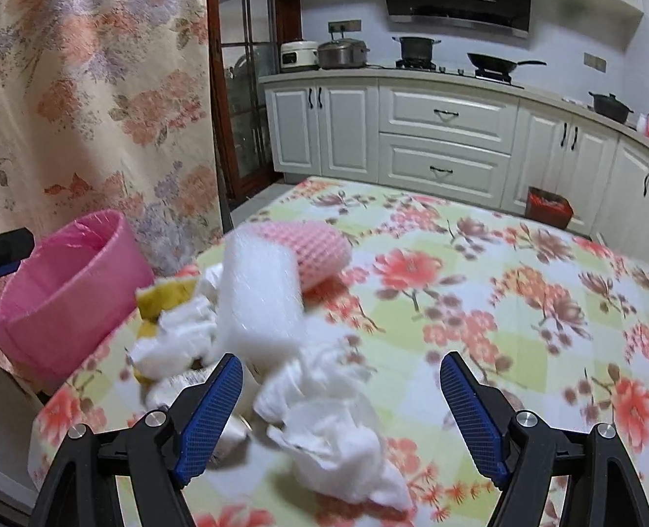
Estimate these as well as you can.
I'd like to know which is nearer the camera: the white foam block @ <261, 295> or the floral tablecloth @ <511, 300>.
The white foam block, it seems.
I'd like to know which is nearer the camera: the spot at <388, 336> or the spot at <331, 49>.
The spot at <388, 336>, it seems.
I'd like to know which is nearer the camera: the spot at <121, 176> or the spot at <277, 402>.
The spot at <277, 402>, it seems.
